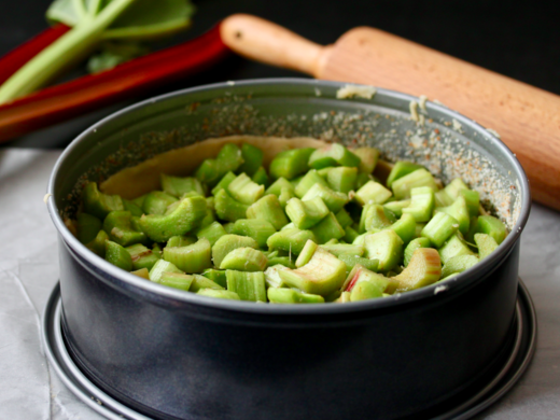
The true width of the wooden rolling pin handle @ [270, 43] is 0.027 m.
A gripper closing on the green rhubarb chunk @ [317, 274] needs an opening of about 0.021 m.
Weighing the wooden rolling pin handle @ [270, 43] against the green rhubarb chunk @ [317, 274] for camera distance, the nearer is the green rhubarb chunk.
